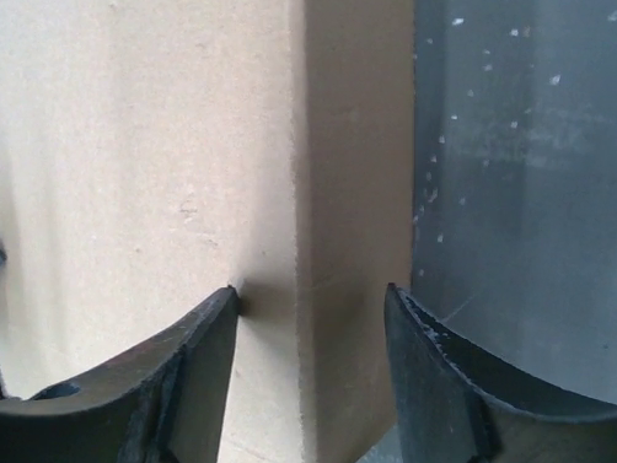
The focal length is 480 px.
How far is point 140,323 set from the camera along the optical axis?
0.594 ft

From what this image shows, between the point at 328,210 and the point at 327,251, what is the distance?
1.1cm

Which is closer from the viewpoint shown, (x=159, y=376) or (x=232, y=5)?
(x=159, y=376)

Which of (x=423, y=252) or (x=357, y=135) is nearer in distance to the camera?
(x=357, y=135)

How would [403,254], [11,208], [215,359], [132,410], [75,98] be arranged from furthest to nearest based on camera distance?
[11,208] > [75,98] > [403,254] > [215,359] > [132,410]

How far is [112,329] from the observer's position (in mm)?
197

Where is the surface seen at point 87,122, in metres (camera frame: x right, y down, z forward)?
(-0.082, -0.041, 0.182)

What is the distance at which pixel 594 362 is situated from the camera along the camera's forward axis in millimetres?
145

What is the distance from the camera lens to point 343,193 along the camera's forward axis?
5.24 inches

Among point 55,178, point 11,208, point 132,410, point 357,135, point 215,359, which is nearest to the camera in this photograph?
point 132,410

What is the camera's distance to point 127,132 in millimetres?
166

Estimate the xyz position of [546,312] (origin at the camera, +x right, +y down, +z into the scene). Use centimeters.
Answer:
(7.6, 2.6, 15.1)

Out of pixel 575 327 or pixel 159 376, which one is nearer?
pixel 159 376

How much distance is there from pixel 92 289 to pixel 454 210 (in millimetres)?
148

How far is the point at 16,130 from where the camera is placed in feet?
0.73

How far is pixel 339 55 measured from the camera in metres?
0.12

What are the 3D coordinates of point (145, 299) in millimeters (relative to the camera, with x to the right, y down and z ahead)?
(-59, 25, 177)

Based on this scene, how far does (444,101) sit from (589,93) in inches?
1.72

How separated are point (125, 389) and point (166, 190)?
9.4 cm

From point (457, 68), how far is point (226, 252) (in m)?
0.10

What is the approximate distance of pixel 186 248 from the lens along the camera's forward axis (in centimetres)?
15.7

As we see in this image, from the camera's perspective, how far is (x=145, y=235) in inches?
6.68
